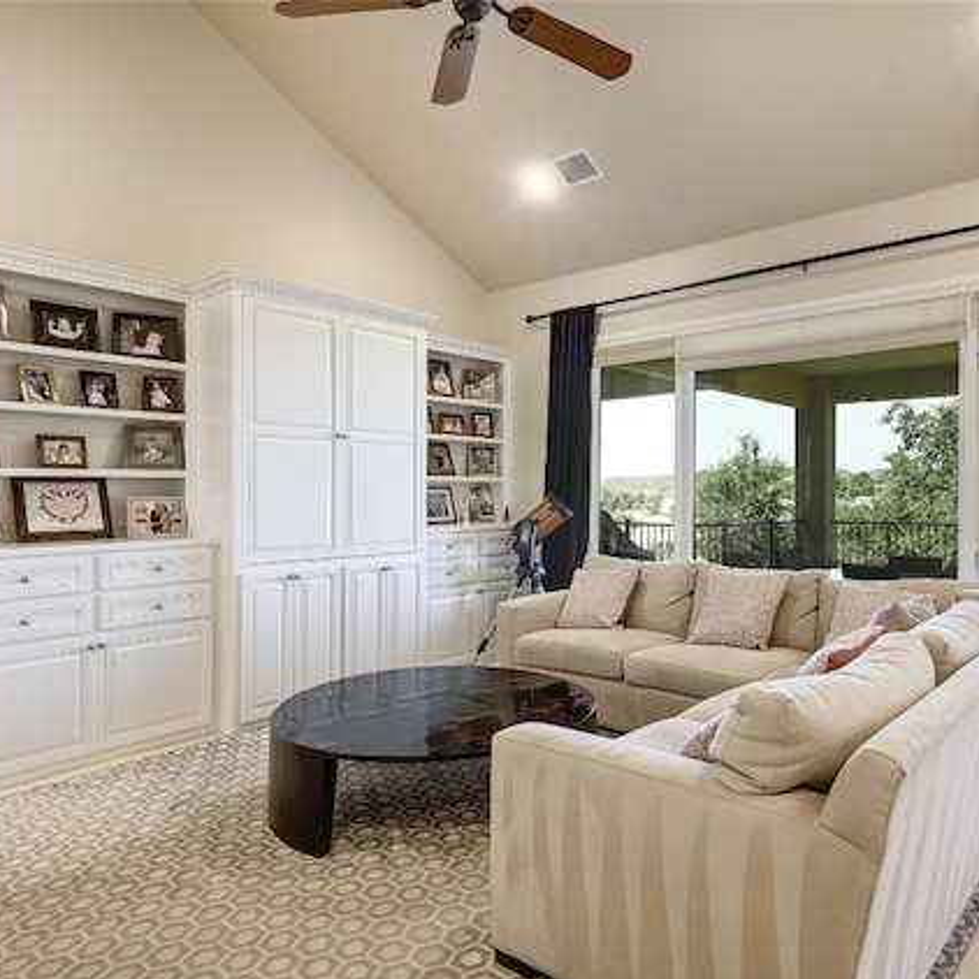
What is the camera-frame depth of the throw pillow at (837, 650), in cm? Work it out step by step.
Edge pixels: (799, 676), (884, 627)
Real span across the view ≈ 26.9 cm
Span in the image = √((884 - 799)² + (676 - 627)²) = 98 px
Focal length ≈ 780 px
Depth = focal length × real span / span in the image = 780 × 26.9 / 98 = 214.1 cm
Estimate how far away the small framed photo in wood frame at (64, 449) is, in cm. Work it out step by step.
Edge pixels: (36, 450), (87, 452)
Real span across the view ≈ 25.7 cm
Span in the image = √((87 - 36)² + (452 - 450)²) = 51 px
Depth = focal length × real span / span in the image = 780 × 25.7 / 51 = 393.1 cm
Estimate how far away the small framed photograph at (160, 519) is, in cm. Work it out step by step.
Edge pixels: (127, 518), (186, 518)
Real span across the view ≈ 31.6 cm
Span in the image = 186 - 127 = 59 px
Depth = focal length × real span / span in the image = 780 × 31.6 / 59 = 417.8 cm
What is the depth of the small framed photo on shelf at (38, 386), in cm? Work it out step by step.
Edge pixels: (18, 384), (57, 384)
Real span across the view ≈ 19.1 cm
Span in the image = 57 - 18 = 39 px
Depth = focal length × real span / span in the image = 780 × 19.1 / 39 = 382.0 cm
